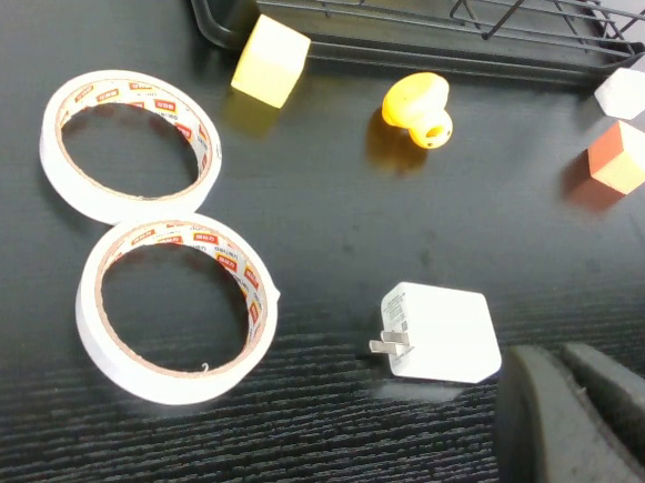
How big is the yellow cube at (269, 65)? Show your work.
True size: about 5.0 cm
Edge pixels: (254, 96), (288, 28)
Size in the image = sqrt((288 - 254)^2 + (96 - 28)^2) = 76 px
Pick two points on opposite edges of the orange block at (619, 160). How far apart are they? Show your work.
True size: about 5.4 cm
Edge pixels: (607, 185), (637, 129)
Size in the image = sqrt((637 - 607)^2 + (185 - 129)^2) = 64 px
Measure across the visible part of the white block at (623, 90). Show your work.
True size: about 4.3 cm
Edge pixels: (611, 75), (639, 111)
Size in the image = sqrt((639 - 611)^2 + (111 - 75)^2) = 46 px
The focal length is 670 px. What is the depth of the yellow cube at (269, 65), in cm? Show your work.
Distance from the camera = focal length * true size / size in the image = 670 * 5.0 / 76 = 44.1 cm
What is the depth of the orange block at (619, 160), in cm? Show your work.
Distance from the camera = focal length * true size / size in the image = 670 * 5.4 / 64 = 56.5 cm
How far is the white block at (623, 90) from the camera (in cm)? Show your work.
Distance from the camera = focal length * true size / size in the image = 670 * 4.3 / 46 = 62.6 cm
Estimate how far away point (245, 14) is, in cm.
45.3
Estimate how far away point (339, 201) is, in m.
0.433
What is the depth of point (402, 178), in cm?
47.0
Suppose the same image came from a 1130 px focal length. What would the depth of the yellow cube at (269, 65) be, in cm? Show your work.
Distance from the camera = focal length * true size / size in the image = 1130 * 5.0 / 76 = 74.3 cm
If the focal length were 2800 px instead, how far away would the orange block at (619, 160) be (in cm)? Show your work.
Distance from the camera = focal length * true size / size in the image = 2800 * 5.4 / 64 = 236.3 cm
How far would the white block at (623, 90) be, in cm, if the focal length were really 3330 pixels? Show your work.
Distance from the camera = focal length * true size / size in the image = 3330 * 4.3 / 46 = 311.3 cm
